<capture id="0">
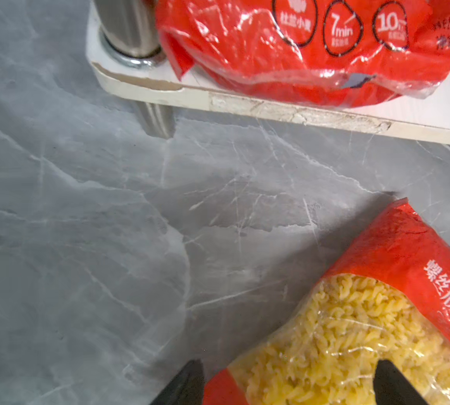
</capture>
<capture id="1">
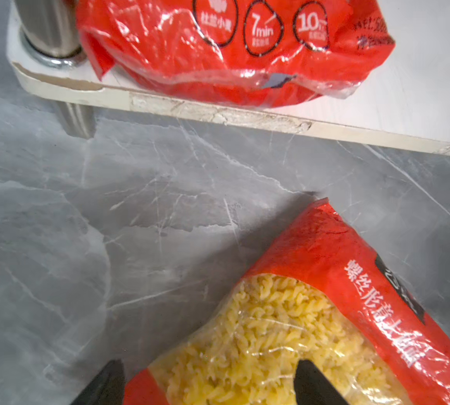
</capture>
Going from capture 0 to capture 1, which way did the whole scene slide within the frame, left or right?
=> Left
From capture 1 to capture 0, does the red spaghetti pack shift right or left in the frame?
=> Right
